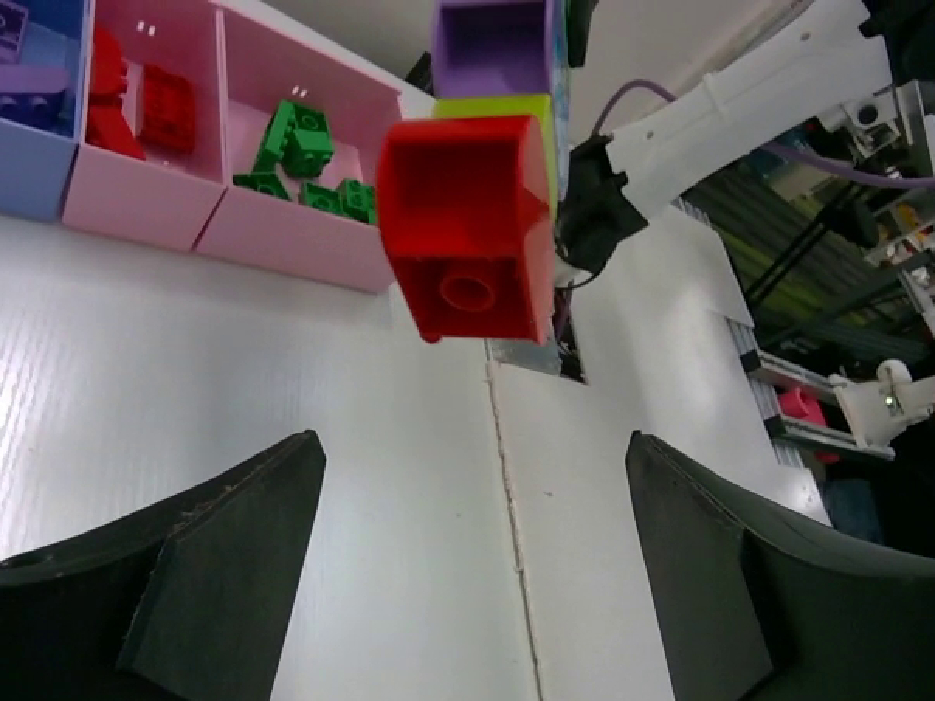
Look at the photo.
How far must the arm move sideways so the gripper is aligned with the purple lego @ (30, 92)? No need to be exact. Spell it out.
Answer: Left: two hundred fifty-nine millimetres.
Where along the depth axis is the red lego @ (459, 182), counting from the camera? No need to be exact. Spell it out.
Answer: One hundred thirty millimetres.
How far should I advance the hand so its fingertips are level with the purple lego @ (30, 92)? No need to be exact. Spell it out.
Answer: Two hundred sixty-five millimetres.
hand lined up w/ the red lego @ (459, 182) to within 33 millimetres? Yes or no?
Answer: No.
